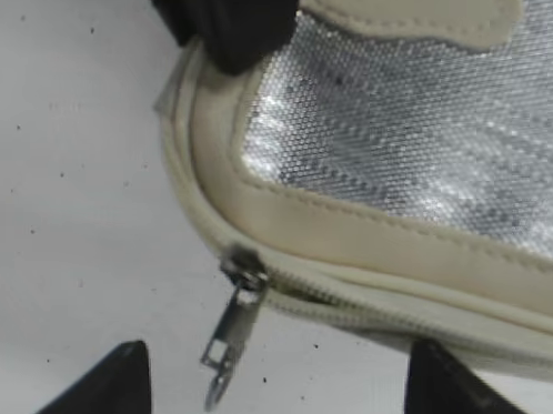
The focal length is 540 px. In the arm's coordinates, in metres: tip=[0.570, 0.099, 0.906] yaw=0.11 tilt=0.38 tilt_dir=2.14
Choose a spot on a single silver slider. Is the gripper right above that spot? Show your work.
Single silver slider: pixel (243, 263)
Going straight down, the gripper lands at: (320, 294)
Error right in the image ~ -0.005 m
Error up in the image ~ 0.025 m
Image right, in the arm's axes = (cos(yaw), sin(yaw)) = (cos(0.11), sin(0.11)) = (0.994, 0.110)
Image up, in the arm's axes = (-sin(yaw), cos(yaw)) = (-0.110, 0.994)
Move = error right * image right + error up * image up = -0.005 * (0.994, 0.110) + 0.025 * (-0.110, 0.994) = (-0.008, 0.024) m
New position = tip + move = (0.570, 0.099) + (-0.008, 0.024) = (0.562, 0.123) m
Distance to move = sqrt((-0.008)**2 + 0.024**2) = 0.025 m
Lined up (within 0.02 m)? 0.025 >= 0.02, so no
